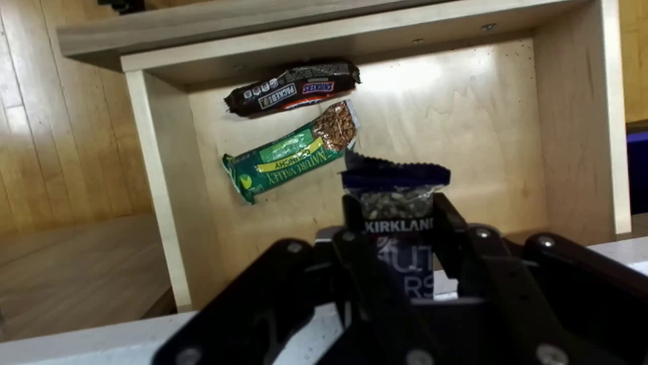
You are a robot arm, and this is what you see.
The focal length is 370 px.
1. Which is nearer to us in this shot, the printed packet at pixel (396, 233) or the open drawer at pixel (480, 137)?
the printed packet
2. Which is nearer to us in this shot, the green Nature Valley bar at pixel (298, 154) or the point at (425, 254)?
the point at (425, 254)
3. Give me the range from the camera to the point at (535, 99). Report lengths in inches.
14.5 in
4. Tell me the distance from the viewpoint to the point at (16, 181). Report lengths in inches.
42.3 in
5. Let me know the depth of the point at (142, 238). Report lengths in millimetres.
688 mm
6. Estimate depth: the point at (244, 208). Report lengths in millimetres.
380 mm
